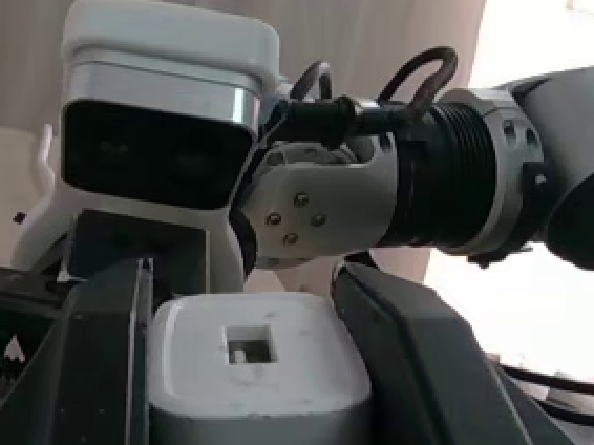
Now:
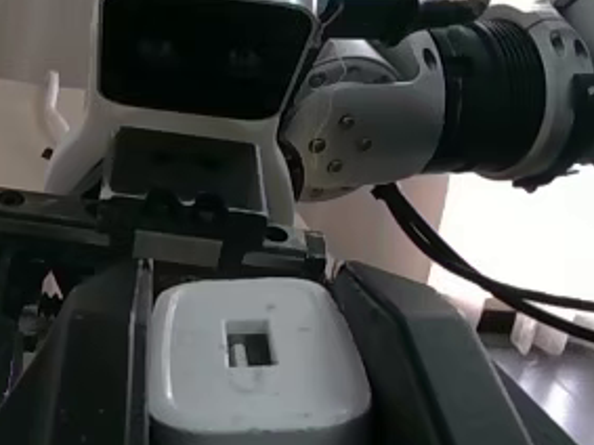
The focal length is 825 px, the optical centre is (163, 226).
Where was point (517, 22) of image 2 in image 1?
[474, 107]
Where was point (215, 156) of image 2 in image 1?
[167, 241]
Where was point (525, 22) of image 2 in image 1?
[481, 109]
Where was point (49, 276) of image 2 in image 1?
[12, 340]
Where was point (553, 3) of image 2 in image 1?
[511, 90]
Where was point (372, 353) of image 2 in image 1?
on the gripper
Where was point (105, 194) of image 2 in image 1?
[63, 276]
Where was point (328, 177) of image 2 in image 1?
[284, 248]
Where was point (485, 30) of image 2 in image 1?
[442, 115]
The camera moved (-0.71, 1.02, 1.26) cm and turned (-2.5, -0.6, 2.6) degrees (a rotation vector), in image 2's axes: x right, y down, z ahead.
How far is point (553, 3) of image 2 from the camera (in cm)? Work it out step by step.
In image 1: (511, 90)
Lens distortion: small
Without the rotation = (511, 90) rotated by (2.5, 0.6, -2.6) degrees = (517, 36)
Parallax in x = 517 - 553 = -36 px
Pixels from centre = 517 - 163 = 354 px
Depth = (focal length * move right - pixels from centre * move ahead) / parallax = (825 * (-0.71) - 354 * 1.26) / (-36) = (-585.75 - 446.04) / (-36) = -1031.79 / (-36) = 28.7 cm
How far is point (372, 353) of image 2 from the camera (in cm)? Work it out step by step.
In image 1: it moves with the camera, so can't triangulate
Depth ~ 8.1 cm
